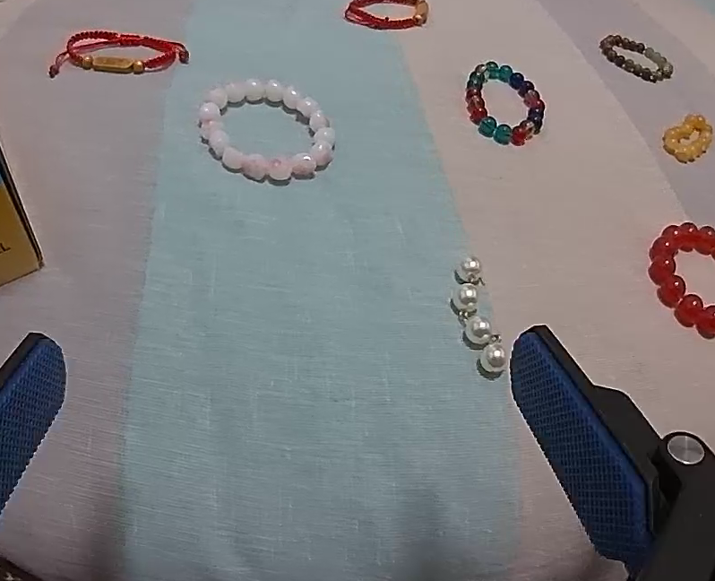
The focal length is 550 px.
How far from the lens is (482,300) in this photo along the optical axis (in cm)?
23.4

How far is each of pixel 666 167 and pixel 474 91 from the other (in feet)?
0.441

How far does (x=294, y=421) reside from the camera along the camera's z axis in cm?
19.7

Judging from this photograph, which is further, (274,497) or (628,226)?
(628,226)

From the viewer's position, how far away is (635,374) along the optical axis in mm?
220

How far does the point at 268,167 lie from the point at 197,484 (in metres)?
0.154

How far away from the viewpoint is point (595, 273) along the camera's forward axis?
0.249 metres

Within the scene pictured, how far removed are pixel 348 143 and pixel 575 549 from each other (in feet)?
0.723

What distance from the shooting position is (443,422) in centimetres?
20.3

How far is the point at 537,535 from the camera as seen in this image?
0.595 feet

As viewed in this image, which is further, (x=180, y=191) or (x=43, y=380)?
(x=180, y=191)

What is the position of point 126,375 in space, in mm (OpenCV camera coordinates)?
(-86, 35, 196)

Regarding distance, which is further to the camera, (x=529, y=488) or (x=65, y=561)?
(x=529, y=488)

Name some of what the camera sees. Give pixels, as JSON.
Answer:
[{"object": "short pearl strand", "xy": [478, 317]}, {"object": "pink-white bead bracelet", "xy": [267, 129]}]

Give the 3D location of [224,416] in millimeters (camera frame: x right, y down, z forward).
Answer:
(-47, 47, 195)

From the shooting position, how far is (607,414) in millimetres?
84

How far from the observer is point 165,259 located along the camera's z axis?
0.227m

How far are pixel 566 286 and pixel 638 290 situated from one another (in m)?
0.041
